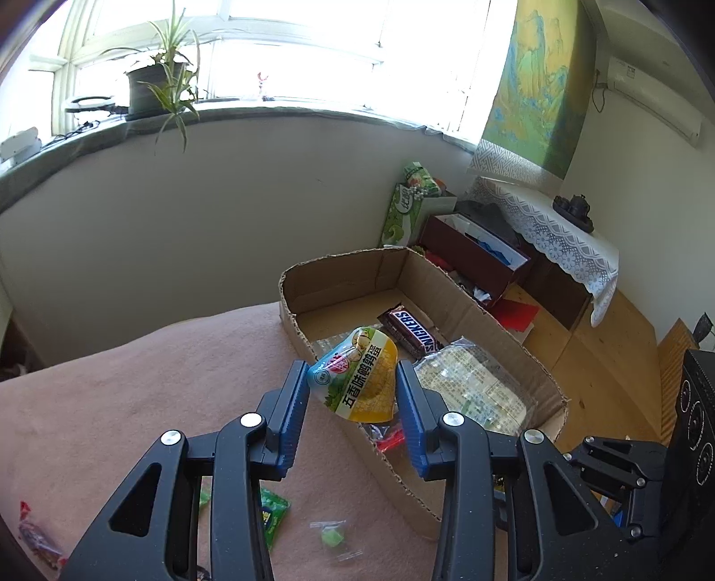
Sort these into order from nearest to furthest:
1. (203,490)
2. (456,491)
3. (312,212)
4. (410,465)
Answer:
(456,491)
(203,490)
(410,465)
(312,212)

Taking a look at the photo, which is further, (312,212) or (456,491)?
(312,212)

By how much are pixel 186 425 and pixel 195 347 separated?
8.2 centimetres

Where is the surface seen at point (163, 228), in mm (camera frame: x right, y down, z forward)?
(-414, -152, 486)

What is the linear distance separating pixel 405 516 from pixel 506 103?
123.7cm

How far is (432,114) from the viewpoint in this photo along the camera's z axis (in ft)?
5.174

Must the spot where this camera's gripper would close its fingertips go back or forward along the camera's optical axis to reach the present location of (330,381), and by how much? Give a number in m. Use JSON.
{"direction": "back", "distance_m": 0.019}

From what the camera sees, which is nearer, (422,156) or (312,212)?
(312,212)

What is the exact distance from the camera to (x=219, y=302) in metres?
0.708

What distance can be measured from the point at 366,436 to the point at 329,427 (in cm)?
7.3

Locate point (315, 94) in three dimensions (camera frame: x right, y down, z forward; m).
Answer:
(-0.186, -1.033, 1.111)

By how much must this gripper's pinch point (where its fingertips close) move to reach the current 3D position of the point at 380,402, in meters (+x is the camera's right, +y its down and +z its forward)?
(0.012, 0.009, -0.021)

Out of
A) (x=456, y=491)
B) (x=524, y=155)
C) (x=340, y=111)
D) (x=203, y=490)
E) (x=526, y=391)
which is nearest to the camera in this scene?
(x=456, y=491)

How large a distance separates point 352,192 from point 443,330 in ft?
1.841

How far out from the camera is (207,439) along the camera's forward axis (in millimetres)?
68

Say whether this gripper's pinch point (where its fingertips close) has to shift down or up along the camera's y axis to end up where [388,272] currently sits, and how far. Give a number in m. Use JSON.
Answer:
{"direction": "up", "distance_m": 0.065}

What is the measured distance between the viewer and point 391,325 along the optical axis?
28.0cm

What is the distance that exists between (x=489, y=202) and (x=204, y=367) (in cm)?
115.2

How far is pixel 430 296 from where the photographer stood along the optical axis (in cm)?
31.2

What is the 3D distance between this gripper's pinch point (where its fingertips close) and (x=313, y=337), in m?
0.145

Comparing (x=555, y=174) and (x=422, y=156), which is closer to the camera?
(x=422, y=156)

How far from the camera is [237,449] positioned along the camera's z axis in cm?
6.2

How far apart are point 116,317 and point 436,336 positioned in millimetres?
740

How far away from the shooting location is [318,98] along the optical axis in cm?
113.7

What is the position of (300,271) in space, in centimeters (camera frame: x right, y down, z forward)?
(-5.0, -2.5, 26.2)

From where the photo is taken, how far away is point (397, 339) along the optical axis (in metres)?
0.280

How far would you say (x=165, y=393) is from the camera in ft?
0.629
